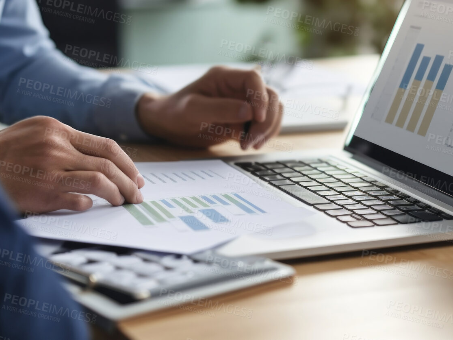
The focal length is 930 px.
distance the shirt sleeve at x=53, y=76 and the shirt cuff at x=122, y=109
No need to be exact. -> 180 millimetres
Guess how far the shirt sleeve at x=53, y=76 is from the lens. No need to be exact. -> 1170 millimetres
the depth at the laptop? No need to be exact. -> 849 millimetres
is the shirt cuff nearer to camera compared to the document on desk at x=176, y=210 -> no
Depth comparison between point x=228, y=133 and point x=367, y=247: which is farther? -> point x=228, y=133
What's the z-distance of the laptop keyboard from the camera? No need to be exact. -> 823 millimetres
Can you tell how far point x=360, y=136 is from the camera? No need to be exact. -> 930 millimetres
